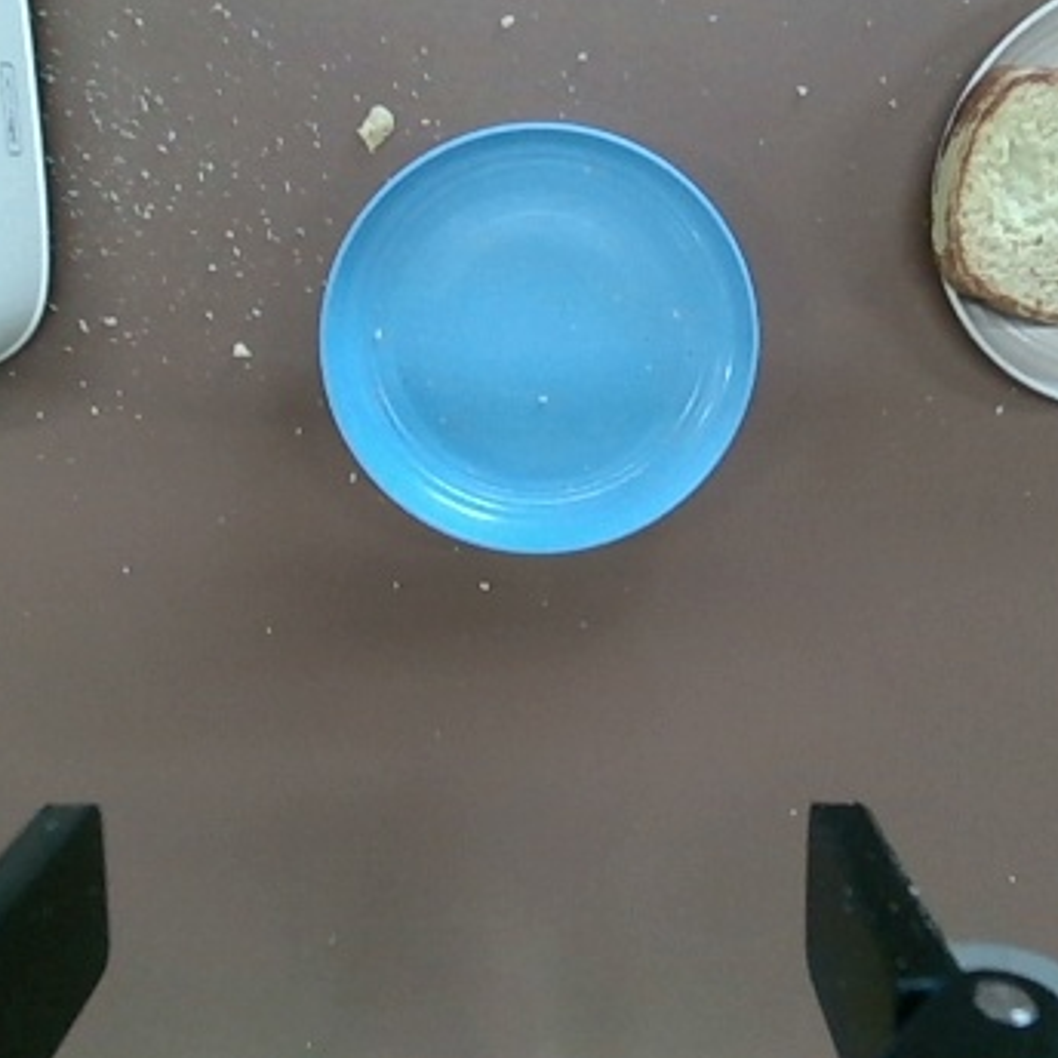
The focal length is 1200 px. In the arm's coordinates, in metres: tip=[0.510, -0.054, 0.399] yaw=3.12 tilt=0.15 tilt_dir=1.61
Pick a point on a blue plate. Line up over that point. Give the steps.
Blue plate: at (536, 312)
Where the gripper would land: (504, 307)
Error right in the picture ≈ 0.014 m
Error up in the picture ≈ -0.003 m
Picture right, in the arm's axes = (cos(yaw), sin(yaw)) = (cos(3.12), sin(3.12)) = (-1.000, 0.022)
Picture up, in the arm's axes = (-sin(yaw), cos(yaw)) = (-0.022, -1.000)
Move = error right * picture right + error up * picture up = 0.014 * (-1.000, 0.022) + (-0.003) * (-0.022, -1.000) = (-0.014, 0.003) m
New position = tip + move = (0.510, -0.054) + (-0.014, 0.003) = (0.496, -0.051) m
Length of the move = sqrt((-0.014)^2 + 0.003^2) = 0.014 m
Lined up before the move (within 0.02 m)? 0.014 < 0.02, so yes
